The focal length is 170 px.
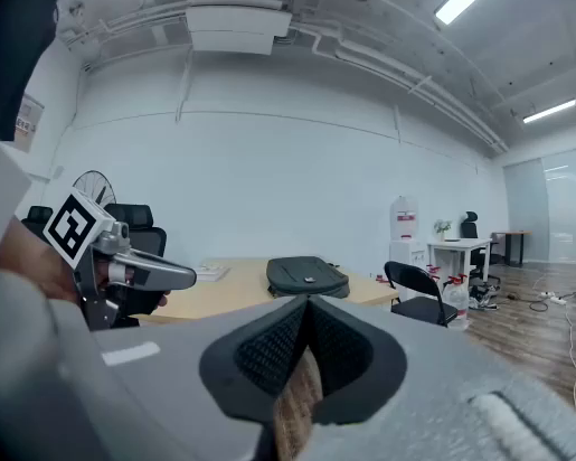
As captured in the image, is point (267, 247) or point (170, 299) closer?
point (170, 299)

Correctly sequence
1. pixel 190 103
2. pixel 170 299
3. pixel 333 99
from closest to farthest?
1. pixel 170 299
2. pixel 190 103
3. pixel 333 99

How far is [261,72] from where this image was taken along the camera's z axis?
135.2cm

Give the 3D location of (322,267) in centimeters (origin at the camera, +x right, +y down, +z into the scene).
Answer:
(17.7, 19.7, 85.7)

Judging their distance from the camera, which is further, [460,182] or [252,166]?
[460,182]

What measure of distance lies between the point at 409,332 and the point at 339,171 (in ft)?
5.368

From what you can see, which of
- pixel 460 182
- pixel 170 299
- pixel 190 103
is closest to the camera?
pixel 170 299

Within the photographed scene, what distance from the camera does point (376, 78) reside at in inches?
60.44

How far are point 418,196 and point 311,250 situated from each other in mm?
1495

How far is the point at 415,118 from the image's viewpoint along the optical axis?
163.7cm

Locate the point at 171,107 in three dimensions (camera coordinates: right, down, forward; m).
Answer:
(-1.167, -1.140, 1.239)

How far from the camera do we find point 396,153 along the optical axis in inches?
62.90

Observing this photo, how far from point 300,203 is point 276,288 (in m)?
0.970

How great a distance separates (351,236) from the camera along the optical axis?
1553mm

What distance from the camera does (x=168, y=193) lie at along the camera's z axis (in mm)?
1311

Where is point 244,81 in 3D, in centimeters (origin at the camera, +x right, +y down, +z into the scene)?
(-49.1, -150.1, 133.7)

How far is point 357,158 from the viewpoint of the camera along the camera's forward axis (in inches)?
60.21

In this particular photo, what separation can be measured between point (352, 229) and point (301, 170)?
2.458 ft

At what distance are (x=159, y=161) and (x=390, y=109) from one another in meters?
2.653

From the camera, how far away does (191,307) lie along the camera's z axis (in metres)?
0.542

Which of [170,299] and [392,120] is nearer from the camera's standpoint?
[170,299]

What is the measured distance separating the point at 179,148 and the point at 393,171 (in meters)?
2.188

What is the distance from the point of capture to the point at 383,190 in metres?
1.583
